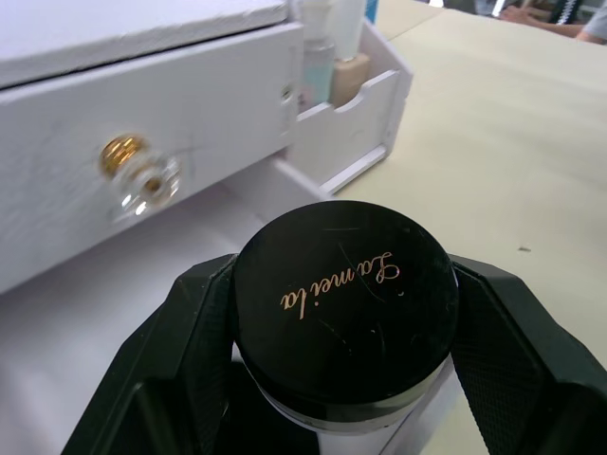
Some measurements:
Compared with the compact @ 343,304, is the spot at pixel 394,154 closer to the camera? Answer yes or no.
no
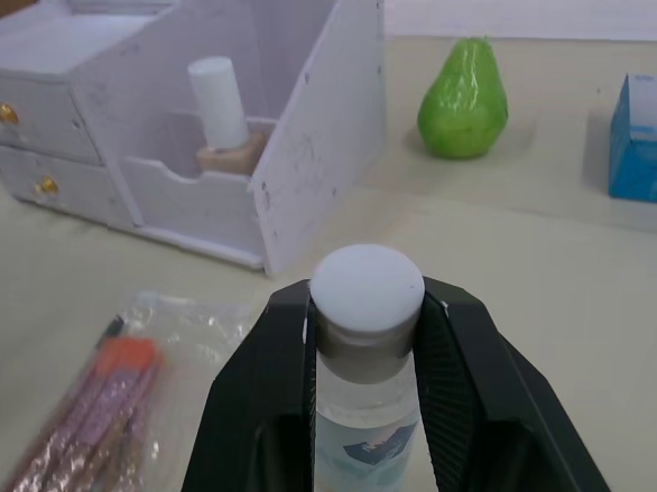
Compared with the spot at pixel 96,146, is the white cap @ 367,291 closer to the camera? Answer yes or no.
yes
